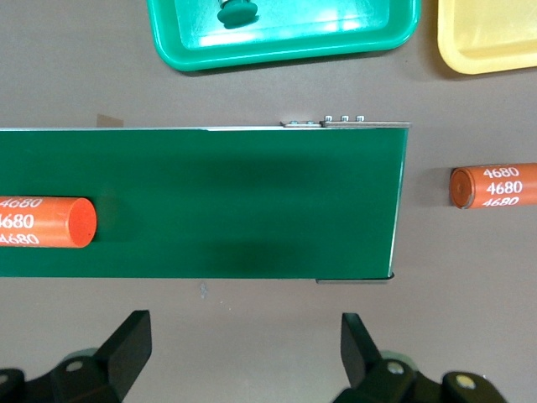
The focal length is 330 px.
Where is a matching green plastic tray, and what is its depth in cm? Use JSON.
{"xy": [299, 28], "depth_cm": 32.4}
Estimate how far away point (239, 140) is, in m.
0.290
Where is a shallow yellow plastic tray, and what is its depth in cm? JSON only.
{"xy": [485, 35], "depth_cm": 32.2}
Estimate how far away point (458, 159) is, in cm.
36.3
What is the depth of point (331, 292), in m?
0.415
